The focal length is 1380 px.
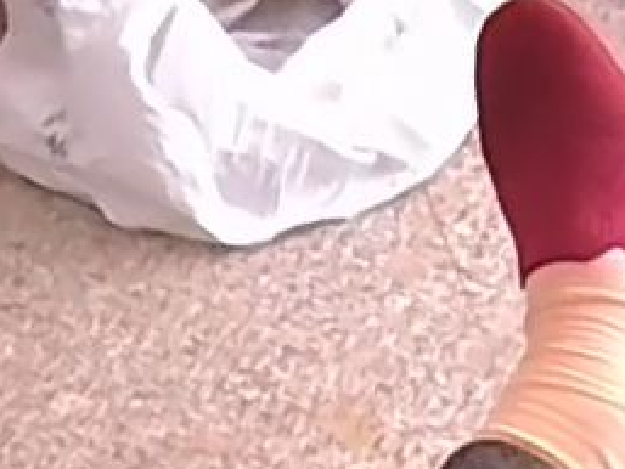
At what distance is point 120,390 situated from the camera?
4.033ft

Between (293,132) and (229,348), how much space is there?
233 mm

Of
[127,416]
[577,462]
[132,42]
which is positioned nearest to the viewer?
[577,462]

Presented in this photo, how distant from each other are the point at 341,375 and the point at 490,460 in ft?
2.254

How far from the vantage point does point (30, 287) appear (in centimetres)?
133.9

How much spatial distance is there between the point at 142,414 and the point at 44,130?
34.1cm

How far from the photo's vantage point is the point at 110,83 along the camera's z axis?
1.354 m

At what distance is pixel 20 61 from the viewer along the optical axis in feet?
4.650

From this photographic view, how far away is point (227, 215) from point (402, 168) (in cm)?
18.1

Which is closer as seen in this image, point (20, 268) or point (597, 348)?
point (597, 348)

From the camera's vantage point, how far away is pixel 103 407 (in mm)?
1216

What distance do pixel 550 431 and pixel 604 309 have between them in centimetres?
5.6

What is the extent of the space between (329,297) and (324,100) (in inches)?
8.34

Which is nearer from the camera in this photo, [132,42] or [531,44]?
[531,44]

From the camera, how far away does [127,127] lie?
1.354m

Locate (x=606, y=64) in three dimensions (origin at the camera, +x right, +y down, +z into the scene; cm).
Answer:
(12.5, -7.3, 57.8)

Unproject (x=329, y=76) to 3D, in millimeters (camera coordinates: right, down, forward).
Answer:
(17, -160, 1395)

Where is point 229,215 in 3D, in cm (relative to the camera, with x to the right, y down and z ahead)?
(-8.0, -1.9, 135.4)

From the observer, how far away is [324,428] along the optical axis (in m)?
1.170

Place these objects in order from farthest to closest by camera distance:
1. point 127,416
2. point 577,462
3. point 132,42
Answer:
point 132,42
point 127,416
point 577,462

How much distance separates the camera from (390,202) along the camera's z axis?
1.378m

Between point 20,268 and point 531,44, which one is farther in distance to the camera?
point 20,268

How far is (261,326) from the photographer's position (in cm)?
126.8
